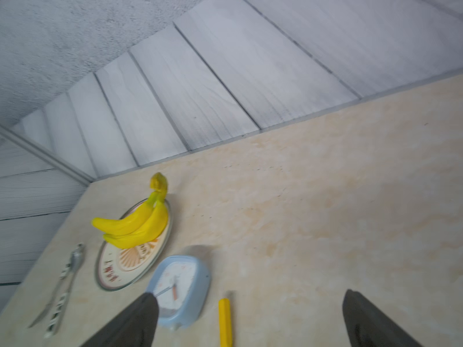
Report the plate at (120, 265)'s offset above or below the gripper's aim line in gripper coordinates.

down: 23.6cm

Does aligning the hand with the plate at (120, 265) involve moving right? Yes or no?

no

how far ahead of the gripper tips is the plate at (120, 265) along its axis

approx. 22.8cm

